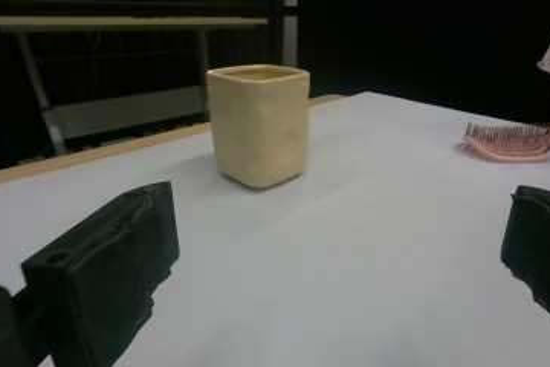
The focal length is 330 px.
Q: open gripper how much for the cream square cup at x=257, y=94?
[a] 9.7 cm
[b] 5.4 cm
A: a
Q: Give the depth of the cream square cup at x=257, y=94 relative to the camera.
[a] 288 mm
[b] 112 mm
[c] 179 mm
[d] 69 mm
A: a
